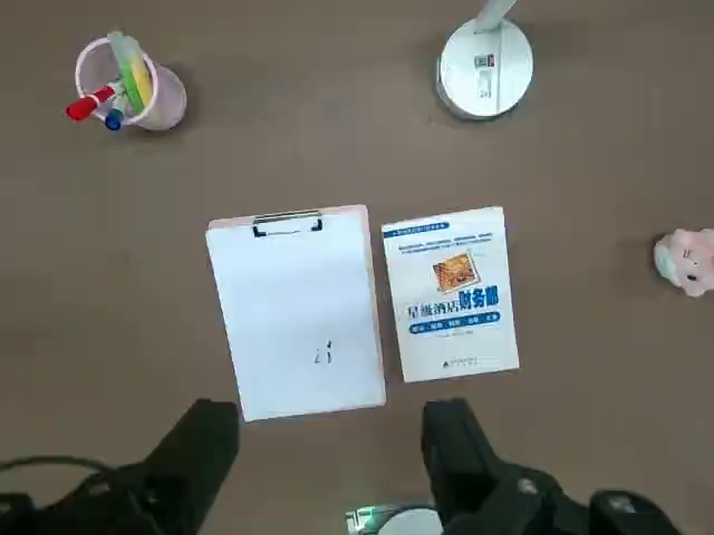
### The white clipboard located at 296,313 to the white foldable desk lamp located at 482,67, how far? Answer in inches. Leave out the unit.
16.3

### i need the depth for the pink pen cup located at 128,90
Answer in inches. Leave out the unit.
19.3

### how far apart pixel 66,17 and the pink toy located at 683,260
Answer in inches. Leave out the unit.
33.8

